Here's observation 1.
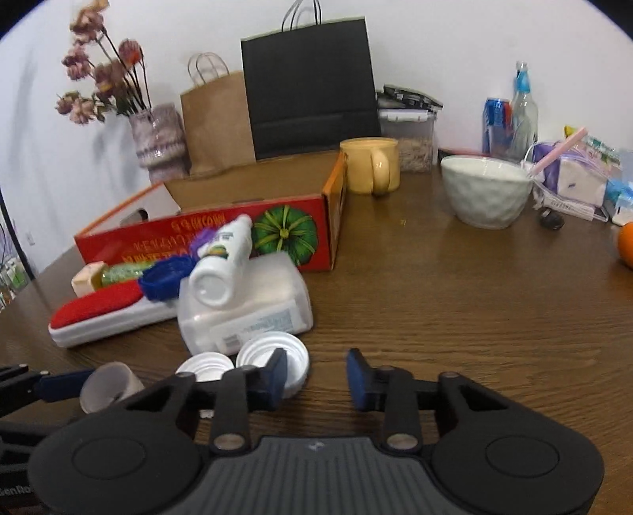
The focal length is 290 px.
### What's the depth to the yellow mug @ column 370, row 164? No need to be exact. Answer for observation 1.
Approximately 406 mm.

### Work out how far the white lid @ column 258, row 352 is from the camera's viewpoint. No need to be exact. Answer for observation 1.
Approximately 165 mm.

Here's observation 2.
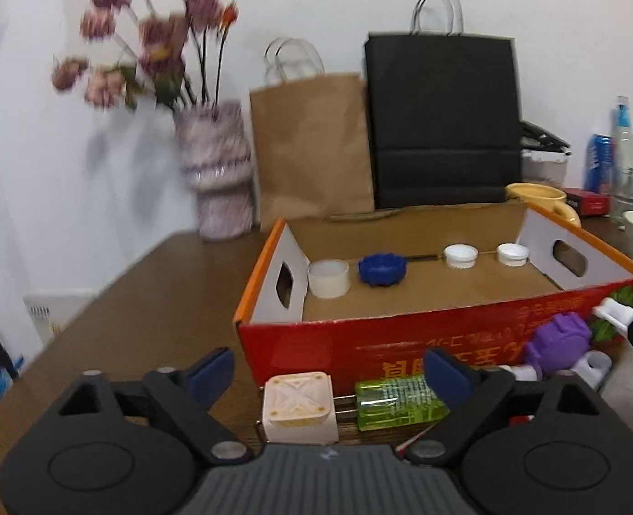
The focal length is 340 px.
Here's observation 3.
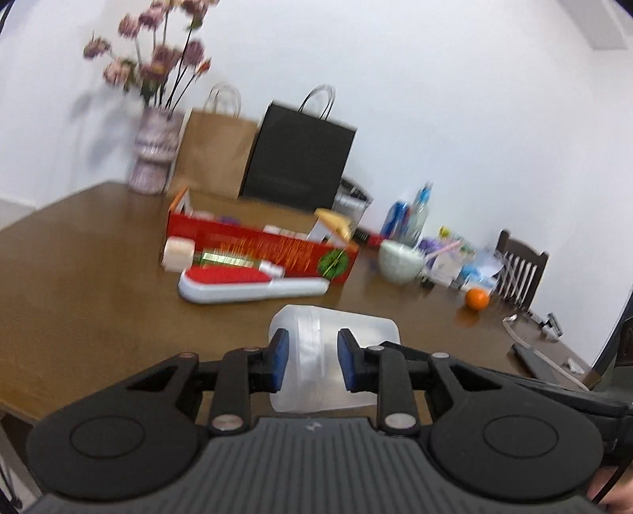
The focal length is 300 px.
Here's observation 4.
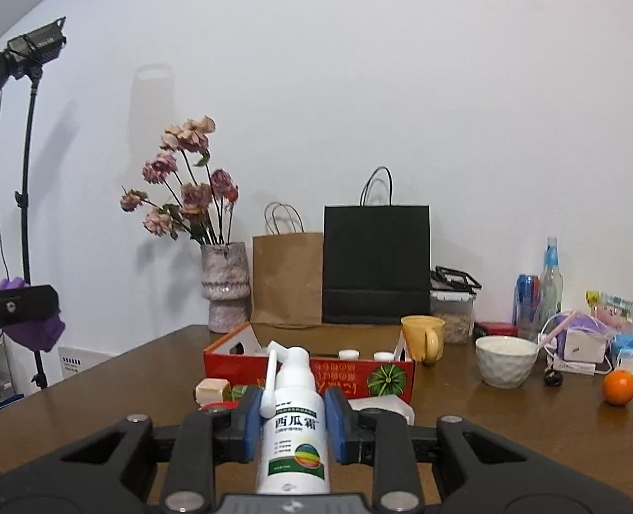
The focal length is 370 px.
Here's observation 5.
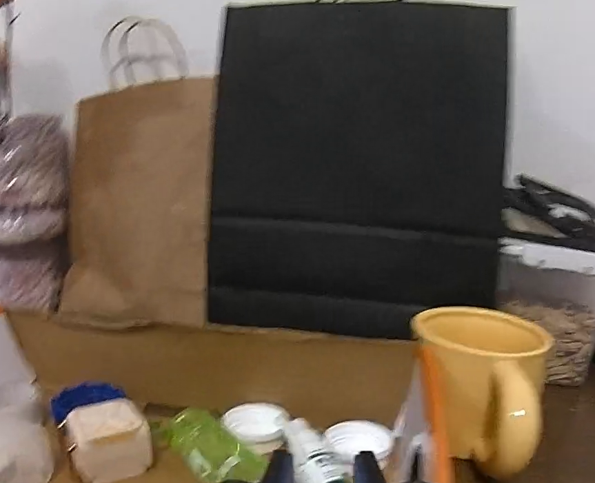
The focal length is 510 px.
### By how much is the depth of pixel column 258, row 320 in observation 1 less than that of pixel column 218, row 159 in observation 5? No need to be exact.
277 mm.

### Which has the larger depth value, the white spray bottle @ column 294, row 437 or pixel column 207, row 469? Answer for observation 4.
The white spray bottle @ column 294, row 437.

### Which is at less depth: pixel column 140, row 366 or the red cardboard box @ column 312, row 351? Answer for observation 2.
The red cardboard box @ column 312, row 351.

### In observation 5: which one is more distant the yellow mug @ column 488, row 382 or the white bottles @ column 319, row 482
The yellow mug.

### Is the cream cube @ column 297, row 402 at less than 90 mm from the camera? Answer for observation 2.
No.

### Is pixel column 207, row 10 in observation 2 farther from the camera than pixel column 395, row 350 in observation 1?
Yes.

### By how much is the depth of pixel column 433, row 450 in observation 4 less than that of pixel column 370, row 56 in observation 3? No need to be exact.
690 mm.

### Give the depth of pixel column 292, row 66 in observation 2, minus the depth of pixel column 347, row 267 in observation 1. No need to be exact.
301 mm.

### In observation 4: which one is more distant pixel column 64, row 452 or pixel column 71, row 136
Pixel column 71, row 136.

